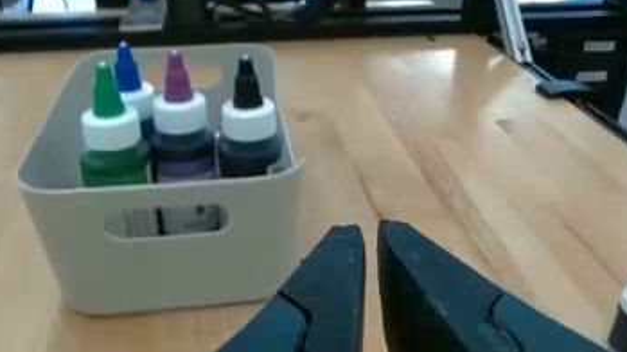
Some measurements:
The z-distance from the camera to the spot at pixel <51, 212> is 26.0 centimetres.
The offset in depth of the spot at pixel <313, 139> relative to the spot at pixel <47, 221> is 21.6 centimetres.
In this photo, of the spot at pixel <297, 49> and the spot at pixel <399, 209>, the more distant one is the spot at pixel <297, 49>.
